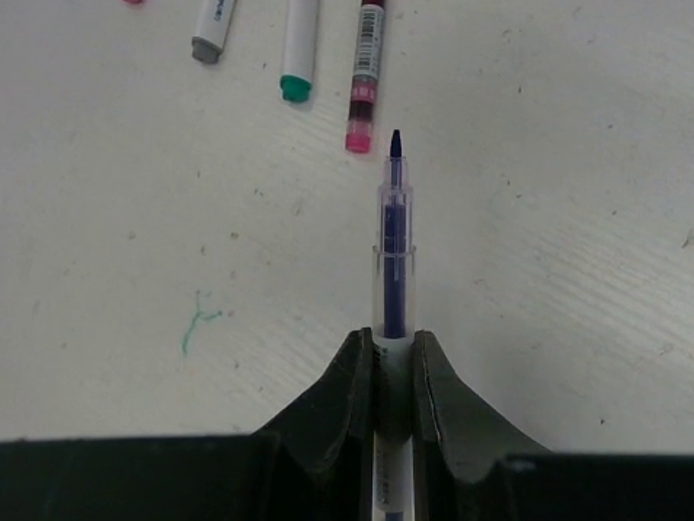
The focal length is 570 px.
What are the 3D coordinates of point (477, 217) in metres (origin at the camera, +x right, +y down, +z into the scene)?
(0.048, -0.016, 0.207)

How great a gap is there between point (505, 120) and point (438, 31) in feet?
0.153

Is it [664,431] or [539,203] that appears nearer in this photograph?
[664,431]

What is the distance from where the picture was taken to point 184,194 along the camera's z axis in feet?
0.821

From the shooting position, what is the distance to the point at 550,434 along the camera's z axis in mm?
188

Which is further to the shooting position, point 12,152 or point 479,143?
point 12,152

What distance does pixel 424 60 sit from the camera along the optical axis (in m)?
0.223

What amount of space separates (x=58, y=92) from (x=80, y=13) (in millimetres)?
40

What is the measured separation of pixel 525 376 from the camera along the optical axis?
193mm

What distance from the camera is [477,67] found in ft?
0.704

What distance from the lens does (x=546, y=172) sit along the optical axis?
0.201 meters

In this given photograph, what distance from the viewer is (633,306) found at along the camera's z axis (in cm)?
18.5

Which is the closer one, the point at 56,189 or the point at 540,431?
the point at 540,431

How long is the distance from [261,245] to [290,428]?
0.154 metres

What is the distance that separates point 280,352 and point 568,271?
0.367 ft

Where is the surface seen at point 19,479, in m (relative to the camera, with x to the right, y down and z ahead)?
(-0.019, 0.013, 0.035)

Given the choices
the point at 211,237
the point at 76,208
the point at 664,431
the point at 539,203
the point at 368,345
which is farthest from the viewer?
the point at 76,208

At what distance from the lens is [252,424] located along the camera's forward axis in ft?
0.737

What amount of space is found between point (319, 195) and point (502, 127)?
0.248 ft

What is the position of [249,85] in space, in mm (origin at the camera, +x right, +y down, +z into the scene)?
(-41, -75, 247)

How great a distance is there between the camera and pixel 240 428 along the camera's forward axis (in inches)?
8.91

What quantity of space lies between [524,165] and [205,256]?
0.435 ft

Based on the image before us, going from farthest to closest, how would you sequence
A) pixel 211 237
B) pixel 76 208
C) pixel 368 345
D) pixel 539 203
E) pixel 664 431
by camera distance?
pixel 76 208
pixel 211 237
pixel 539 203
pixel 664 431
pixel 368 345
